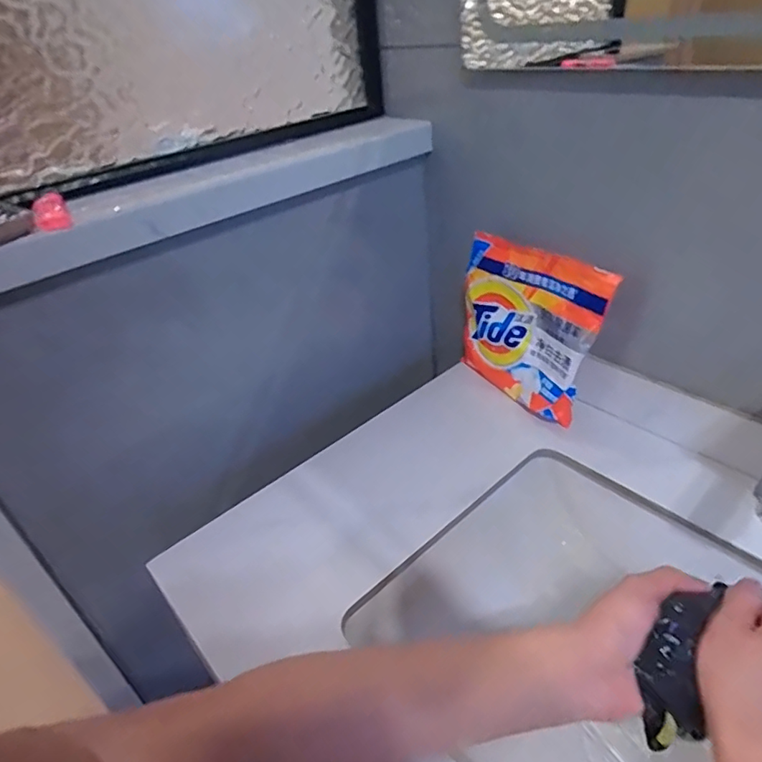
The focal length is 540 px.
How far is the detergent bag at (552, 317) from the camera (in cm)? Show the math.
Endpoints: (571, 257), (518, 404)
Real size ~ 18.2 cm
Size in pixels = sqrt((571 - 518)**2 + (404 - 257)**2) = 156 px
Distance = focal length * real size / size in pixels = 540 * 18.2 / 156 = 63.0 cm
